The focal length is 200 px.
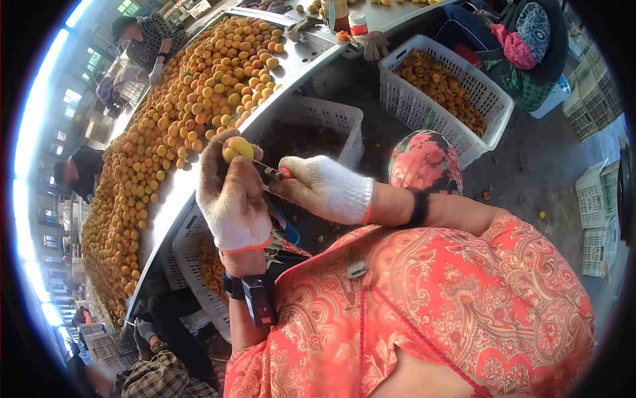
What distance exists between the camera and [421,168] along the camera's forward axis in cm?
34.4

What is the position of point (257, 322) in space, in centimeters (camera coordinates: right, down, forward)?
(-8.0, 15.0, 19.9)

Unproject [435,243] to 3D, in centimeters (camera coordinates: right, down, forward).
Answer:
(11.6, 5.0, 18.6)

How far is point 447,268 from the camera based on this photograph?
157 mm

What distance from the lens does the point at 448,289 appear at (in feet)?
0.440

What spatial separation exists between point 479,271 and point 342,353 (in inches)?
5.69

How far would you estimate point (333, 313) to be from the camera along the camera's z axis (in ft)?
0.601

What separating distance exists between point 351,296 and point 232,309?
17.7 centimetres

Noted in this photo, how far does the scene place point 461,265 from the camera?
153 millimetres

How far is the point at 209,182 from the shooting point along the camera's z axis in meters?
0.194

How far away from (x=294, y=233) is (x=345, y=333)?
28.06 inches

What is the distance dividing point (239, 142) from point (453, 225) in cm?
27.5

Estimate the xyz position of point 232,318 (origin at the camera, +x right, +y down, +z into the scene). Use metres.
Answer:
(-0.140, 0.186, 0.243)

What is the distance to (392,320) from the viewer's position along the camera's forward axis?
0.154 metres

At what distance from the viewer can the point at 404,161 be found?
0.375m

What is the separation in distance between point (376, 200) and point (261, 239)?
140 mm

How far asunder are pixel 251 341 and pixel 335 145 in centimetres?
71.2

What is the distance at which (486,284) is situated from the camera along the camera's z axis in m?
0.119
